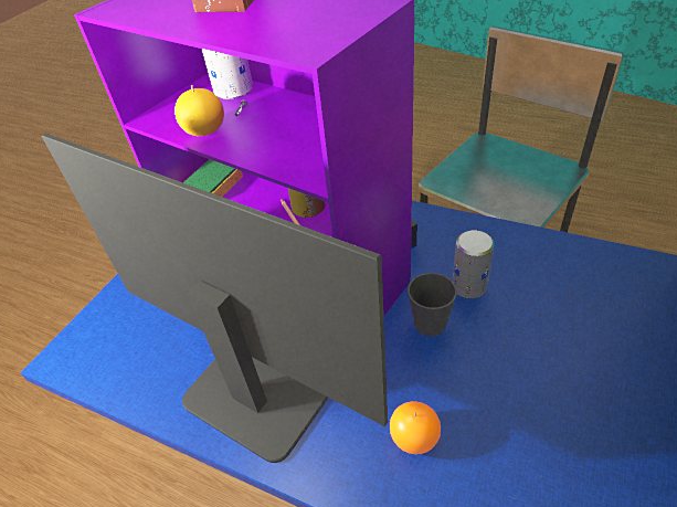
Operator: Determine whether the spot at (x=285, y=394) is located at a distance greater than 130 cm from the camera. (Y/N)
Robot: N.
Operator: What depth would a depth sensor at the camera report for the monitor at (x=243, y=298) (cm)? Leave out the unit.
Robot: 66.8
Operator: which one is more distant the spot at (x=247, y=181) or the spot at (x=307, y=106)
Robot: spot at (x=247, y=181)
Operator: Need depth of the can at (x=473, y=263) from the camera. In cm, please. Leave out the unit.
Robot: 92.9
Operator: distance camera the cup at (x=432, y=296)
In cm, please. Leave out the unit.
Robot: 95.9
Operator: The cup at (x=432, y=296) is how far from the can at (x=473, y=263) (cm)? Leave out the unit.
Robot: 9.5
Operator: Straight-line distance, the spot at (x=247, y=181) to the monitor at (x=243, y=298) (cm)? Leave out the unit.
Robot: 40.9
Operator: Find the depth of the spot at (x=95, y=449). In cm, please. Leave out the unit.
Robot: 169.8
